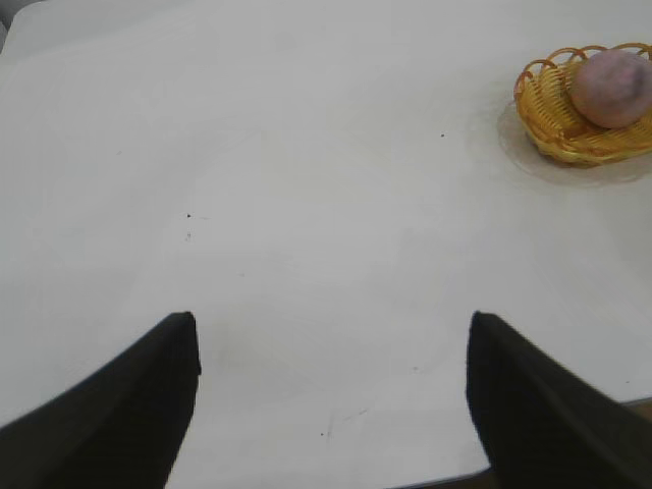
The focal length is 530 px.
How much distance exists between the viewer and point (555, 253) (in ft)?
1.310

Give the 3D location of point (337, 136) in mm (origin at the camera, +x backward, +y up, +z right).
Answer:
(-470, 85, 5)

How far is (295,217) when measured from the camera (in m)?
0.420

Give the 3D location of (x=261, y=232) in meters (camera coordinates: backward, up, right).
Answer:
(-0.412, -0.001, -0.056)

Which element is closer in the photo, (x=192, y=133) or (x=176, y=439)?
(x=176, y=439)

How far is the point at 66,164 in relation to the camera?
0.454 m

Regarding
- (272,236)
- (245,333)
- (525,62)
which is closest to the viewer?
(245,333)

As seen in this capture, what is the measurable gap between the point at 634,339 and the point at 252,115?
355 mm

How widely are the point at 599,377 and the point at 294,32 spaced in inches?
16.85

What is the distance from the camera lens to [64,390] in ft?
1.125

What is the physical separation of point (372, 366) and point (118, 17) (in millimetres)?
467

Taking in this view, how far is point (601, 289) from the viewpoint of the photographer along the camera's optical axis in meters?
0.381

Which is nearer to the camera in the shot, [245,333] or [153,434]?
[153,434]

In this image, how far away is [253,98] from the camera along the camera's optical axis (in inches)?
19.65

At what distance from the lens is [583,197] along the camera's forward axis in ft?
1.408

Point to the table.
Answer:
[448,479]

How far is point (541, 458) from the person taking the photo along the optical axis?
3.39 inches

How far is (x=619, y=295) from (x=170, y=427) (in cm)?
36.2

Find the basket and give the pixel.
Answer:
(544,113)
